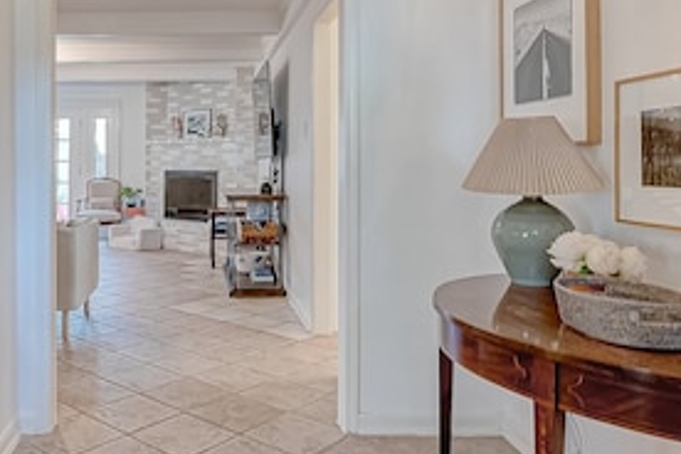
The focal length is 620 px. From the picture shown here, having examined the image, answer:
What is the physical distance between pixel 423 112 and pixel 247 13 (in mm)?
3094

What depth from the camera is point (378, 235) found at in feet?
9.18

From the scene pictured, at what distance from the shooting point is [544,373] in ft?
4.94

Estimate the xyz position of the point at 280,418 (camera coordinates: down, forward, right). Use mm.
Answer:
(858, 2944, -311)

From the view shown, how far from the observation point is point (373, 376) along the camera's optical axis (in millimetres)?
2847

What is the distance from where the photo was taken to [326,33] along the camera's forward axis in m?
4.25

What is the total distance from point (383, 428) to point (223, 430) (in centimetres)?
68

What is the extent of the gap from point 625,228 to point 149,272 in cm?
536

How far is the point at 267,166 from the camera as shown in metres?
6.55

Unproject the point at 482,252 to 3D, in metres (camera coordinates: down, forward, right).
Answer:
(0.09, 2.91, 0.56)

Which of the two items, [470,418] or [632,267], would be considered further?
[470,418]

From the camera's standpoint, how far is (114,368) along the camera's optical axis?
3456 millimetres

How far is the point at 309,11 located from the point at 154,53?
3.68 metres

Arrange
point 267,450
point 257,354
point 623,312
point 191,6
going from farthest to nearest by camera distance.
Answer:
point 191,6
point 257,354
point 267,450
point 623,312

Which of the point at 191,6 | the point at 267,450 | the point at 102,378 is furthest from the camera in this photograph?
the point at 191,6

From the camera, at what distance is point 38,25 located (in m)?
2.35

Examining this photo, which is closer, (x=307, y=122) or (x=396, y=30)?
(x=396, y=30)

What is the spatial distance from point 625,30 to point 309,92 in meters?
2.58

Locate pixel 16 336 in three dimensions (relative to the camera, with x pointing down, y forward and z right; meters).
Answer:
(0.47, 2.44, -1.37)

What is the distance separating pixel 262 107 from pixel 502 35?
480 cm

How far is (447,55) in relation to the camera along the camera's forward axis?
279 centimetres

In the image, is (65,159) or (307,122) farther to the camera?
(65,159)

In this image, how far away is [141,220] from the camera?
8.59 metres
